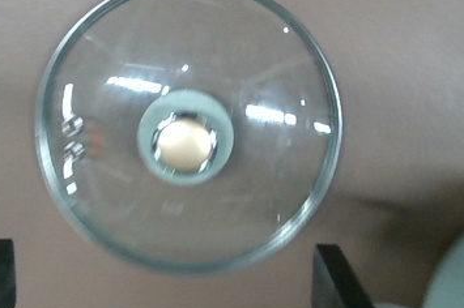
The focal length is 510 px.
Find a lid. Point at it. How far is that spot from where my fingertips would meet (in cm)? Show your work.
Where the fingertips would meet: pixel (164, 271), depth ~ 16.4 cm
Lid: pixel (188, 123), depth ~ 36.7 cm
Ahead = object depth - fingertip depth = 36.7 - 16.4 = 20.3 cm
Right of the fingertips ~ 0.5 cm
Down from the fingertips ~ -3.1 cm
Distance = sqrt(ahead**2 + right**2 + down**2) = sqrt(20.3**2 + 0.5**2 + (-3.1)**2) = 20.5 cm
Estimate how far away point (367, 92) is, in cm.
40.2
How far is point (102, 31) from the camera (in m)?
0.398
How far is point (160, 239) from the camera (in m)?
0.412
